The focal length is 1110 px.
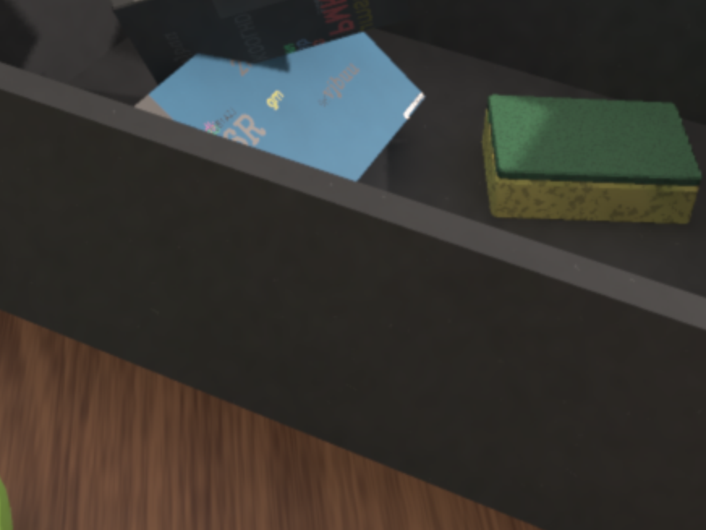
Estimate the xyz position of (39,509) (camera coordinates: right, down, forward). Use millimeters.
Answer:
(-111, 87, 415)

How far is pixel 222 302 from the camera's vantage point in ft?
1.365

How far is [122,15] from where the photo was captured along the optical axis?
0.451 meters

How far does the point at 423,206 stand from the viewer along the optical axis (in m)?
0.359

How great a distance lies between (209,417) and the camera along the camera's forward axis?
1.469 feet

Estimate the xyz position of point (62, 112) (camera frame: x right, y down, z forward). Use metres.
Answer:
(-0.100, -0.053, 0.392)

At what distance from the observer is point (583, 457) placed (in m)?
0.379

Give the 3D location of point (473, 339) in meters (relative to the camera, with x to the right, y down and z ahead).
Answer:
(0.040, 0.025, 0.368)

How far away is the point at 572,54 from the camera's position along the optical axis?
614 mm

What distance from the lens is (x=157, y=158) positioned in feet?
1.259

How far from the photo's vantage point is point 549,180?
52.0cm

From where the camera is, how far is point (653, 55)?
592mm

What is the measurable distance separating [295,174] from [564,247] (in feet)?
0.645
